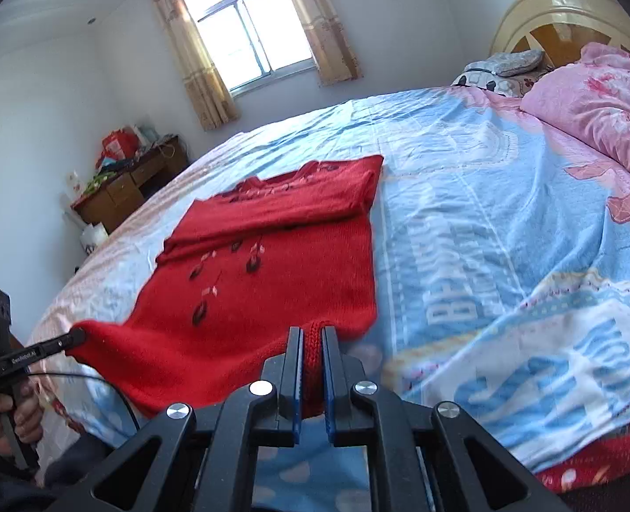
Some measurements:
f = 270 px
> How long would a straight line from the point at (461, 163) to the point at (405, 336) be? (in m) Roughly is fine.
0.33
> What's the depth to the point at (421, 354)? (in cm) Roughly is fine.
19
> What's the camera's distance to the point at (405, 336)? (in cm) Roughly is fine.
20
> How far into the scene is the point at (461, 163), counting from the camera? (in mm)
381
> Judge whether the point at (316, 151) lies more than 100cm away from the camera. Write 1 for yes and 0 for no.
0
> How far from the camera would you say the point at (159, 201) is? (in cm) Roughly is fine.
81
